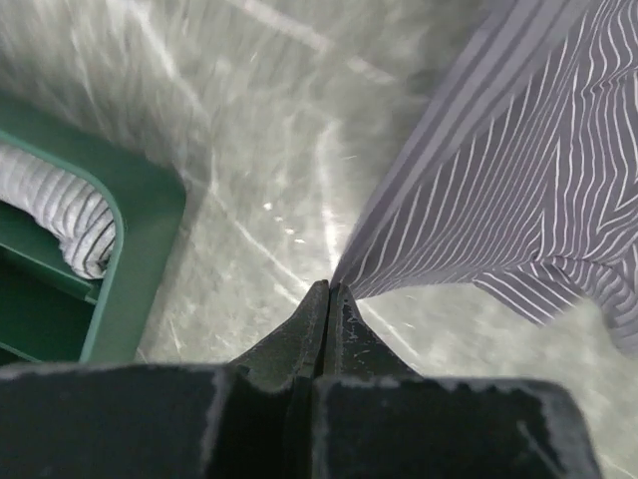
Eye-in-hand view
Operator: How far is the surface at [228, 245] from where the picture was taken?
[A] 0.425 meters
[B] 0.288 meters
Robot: [B]
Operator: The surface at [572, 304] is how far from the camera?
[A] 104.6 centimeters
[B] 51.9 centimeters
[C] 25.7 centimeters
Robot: [C]
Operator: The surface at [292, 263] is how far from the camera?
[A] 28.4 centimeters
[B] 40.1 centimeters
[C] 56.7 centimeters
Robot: [A]
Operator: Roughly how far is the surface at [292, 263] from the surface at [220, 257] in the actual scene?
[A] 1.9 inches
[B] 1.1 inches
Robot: [A]
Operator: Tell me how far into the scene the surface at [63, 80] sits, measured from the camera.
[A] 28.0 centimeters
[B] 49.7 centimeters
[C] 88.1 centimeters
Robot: [A]
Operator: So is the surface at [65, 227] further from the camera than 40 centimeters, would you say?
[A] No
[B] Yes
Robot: [A]
